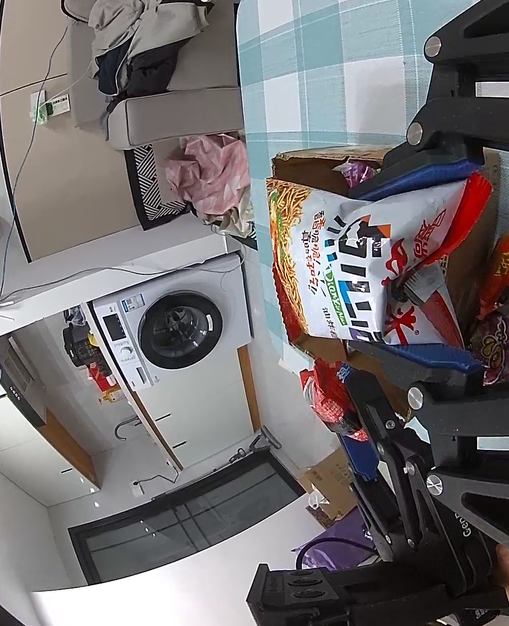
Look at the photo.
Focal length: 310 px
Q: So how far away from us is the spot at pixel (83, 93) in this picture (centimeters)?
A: 128 centimetres.
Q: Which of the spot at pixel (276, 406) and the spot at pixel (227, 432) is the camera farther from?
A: The spot at pixel (227, 432).
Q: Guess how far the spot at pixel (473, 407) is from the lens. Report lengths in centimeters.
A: 5 centimetres.
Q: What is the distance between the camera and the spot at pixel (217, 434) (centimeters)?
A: 266 centimetres.
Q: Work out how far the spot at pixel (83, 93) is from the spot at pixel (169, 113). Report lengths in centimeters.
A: 91 centimetres.
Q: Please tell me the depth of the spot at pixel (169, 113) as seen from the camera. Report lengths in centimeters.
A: 101 centimetres.
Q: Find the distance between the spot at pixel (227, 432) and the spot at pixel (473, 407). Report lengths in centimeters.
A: 291 centimetres.
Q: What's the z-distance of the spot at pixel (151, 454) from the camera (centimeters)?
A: 278 centimetres.
